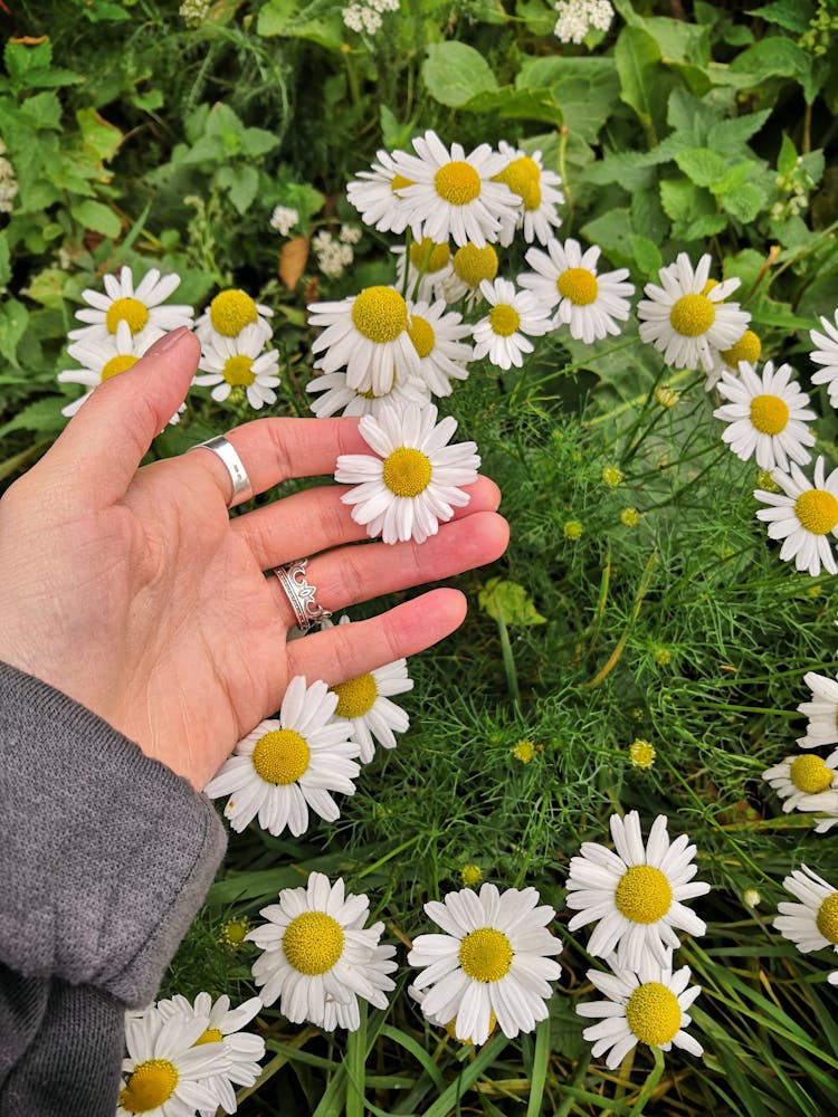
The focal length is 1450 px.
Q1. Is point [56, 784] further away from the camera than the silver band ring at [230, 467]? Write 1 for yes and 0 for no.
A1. 0

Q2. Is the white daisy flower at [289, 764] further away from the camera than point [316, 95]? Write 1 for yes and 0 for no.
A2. 0

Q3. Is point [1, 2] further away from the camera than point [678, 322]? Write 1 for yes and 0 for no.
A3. 1

